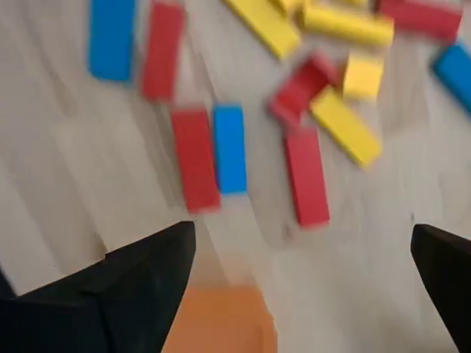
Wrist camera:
If the long yellow block seen at <366, 28> started tipping sideways toward the short blue block seen at <229, 128>, which side of the long yellow block seen at <366, 28>, right or left as the camera sees it, would need a brace?
A: left
B: right
=> A
Tapping the short blue block seen at <229, 128> on its right side as the camera sees it: will that move the short blue block seen at <229, 128> away from the long yellow block seen at <366, 28>?
A: yes
B: no
=> A
